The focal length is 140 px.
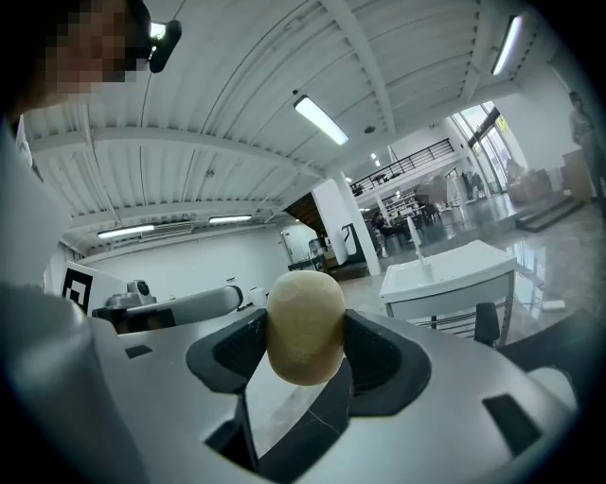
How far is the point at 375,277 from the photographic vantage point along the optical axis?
9.484 feet

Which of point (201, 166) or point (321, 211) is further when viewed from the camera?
point (321, 211)

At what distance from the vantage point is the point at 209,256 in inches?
148.90

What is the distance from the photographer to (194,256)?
11.344ft

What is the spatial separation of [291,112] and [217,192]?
6.880ft

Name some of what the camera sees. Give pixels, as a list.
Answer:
- white vanity (454, 275)

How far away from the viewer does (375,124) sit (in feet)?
6.834

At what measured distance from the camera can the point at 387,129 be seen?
2.220 metres

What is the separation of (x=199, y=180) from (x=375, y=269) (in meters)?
3.939

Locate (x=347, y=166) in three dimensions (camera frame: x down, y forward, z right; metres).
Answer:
(-1.777, 3.110, 1.054)

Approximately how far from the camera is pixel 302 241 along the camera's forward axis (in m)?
5.891

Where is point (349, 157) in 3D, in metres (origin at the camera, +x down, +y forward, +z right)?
(-1.931, 2.933, 1.059)

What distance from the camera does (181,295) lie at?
2.940m

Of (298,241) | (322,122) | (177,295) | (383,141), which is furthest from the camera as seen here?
(298,241)

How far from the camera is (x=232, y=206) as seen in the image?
125.63 inches

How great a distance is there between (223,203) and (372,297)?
360.4cm

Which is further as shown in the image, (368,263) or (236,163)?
(368,263)

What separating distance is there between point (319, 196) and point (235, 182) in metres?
2.237
